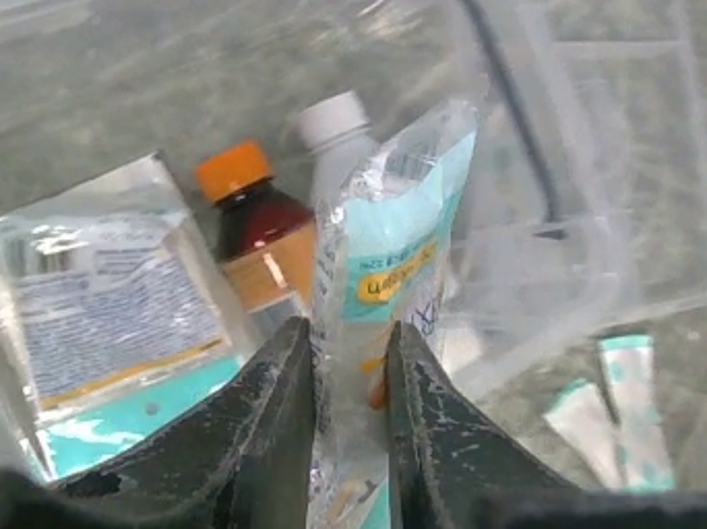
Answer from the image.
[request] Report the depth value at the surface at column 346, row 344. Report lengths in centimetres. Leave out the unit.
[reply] 12.4
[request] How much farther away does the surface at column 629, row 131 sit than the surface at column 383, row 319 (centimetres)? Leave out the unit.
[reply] 33.6
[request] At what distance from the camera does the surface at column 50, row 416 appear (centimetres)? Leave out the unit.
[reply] 30.4
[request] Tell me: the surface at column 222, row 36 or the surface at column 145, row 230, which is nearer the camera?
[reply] surface at column 145, row 230
